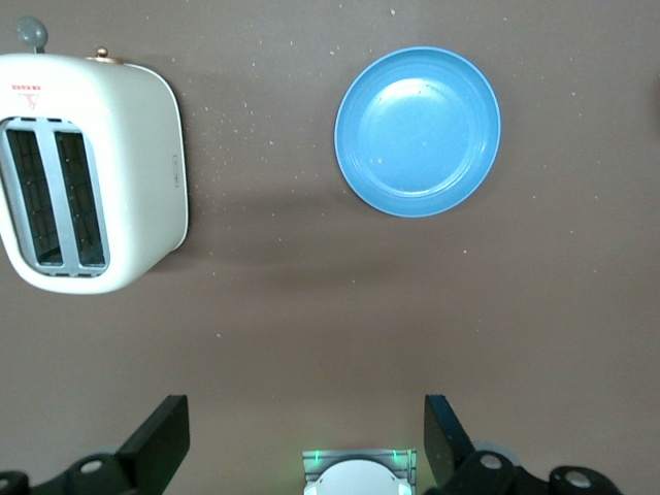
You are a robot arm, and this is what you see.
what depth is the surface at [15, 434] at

67.2 centimeters

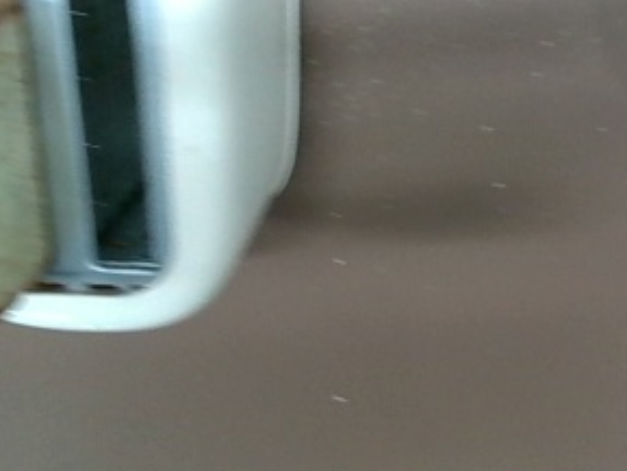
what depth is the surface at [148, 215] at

37.1 centimeters

